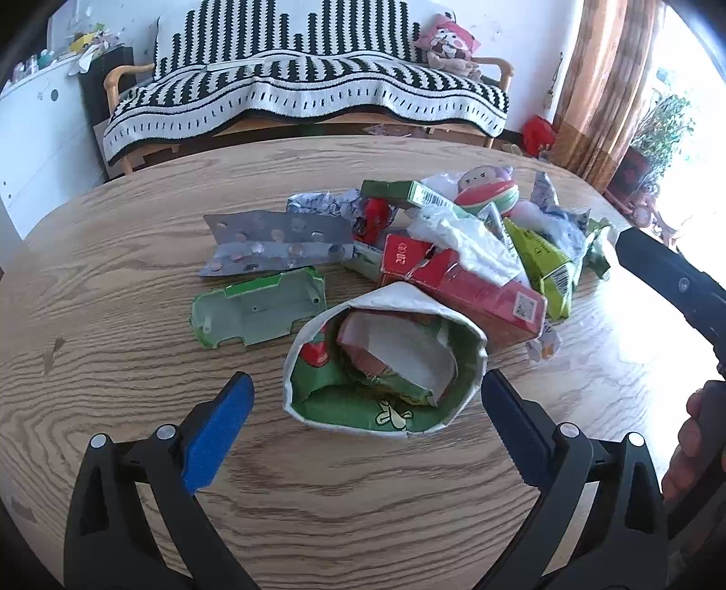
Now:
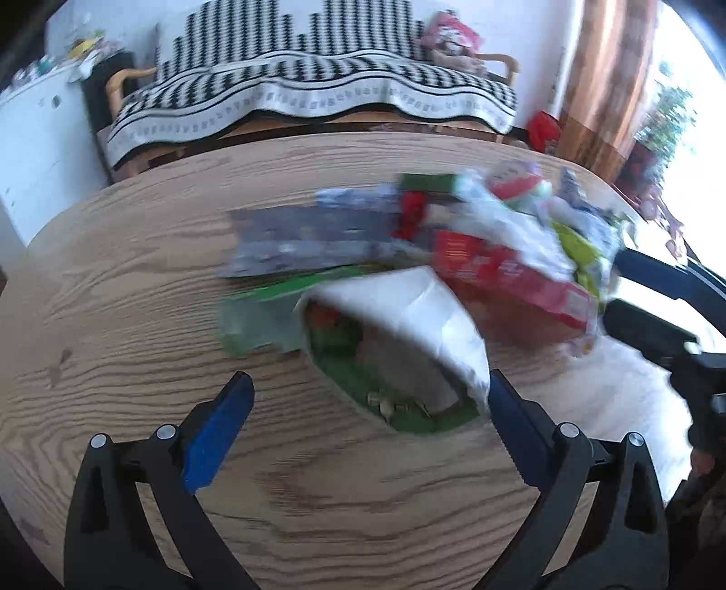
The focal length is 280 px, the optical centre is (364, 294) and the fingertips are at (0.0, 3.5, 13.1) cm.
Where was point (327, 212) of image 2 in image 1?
[295, 216]
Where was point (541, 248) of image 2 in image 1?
[487, 253]
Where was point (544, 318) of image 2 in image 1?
[492, 320]
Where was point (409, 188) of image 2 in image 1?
[370, 194]
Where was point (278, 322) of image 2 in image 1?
[243, 317]
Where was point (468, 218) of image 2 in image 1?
[422, 223]
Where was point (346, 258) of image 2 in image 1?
[311, 259]
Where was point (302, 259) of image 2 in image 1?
[271, 260]
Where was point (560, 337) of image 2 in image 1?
[514, 340]
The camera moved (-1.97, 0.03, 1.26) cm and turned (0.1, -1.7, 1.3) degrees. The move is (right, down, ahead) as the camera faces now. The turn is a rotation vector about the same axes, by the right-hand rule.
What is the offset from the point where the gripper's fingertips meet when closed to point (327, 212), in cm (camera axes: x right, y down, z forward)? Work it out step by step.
Match in image 1: (295, 216)
Lens distortion: too large to triangulate
Estimated depth ≈ 17.2 cm
Right of the camera ≈ -2.4 cm
Down from the camera ≈ -5.3 cm
Offset = (right, down, depth) − fingertips = (-2.4, -5.3, 17.2) − (0.0, 3.5, 13.1) = (-2.4, -8.8, 4.1) cm
Between the fingers? no
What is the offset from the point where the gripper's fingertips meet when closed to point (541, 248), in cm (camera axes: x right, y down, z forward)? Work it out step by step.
Match in image 1: (487, 253)
Lens distortion: too large to triangulate
Estimated depth ≈ 11.2 cm
Right of the camera ≈ 8.4 cm
Down from the camera ≈ -2.2 cm
Offset = (right, down, depth) − fingertips = (8.4, -2.2, 11.2) − (0.0, 3.5, 13.1) = (8.4, -5.7, -1.9) cm
Between the fingers? no
